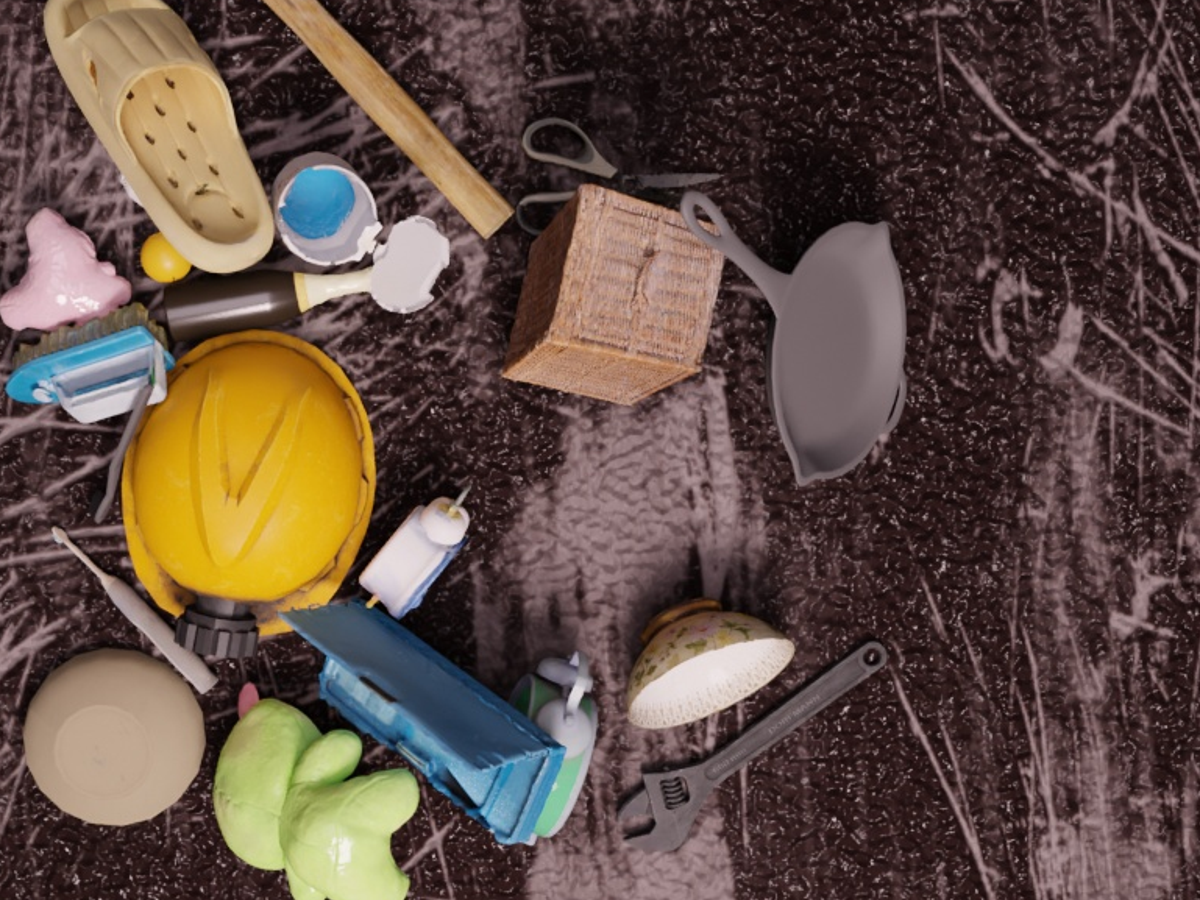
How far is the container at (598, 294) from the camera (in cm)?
106.7
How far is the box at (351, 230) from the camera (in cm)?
108.6
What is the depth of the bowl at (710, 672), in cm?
116.3
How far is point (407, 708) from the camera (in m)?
1.047
